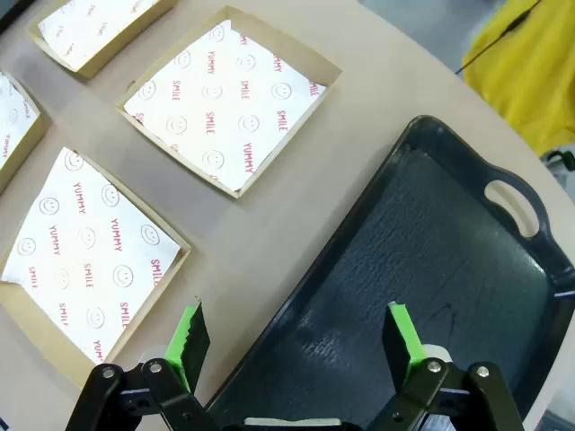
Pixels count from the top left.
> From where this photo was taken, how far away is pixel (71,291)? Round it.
I'd estimate 22 centimetres.
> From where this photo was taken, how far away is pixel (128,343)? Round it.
I'd estimate 23 centimetres.
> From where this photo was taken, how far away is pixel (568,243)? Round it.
I'd estimate 30 centimetres.
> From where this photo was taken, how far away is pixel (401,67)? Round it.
I'd estimate 30 centimetres.
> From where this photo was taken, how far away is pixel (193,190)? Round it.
I'd estimate 25 centimetres.
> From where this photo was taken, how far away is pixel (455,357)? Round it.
I'd estimate 25 centimetres.
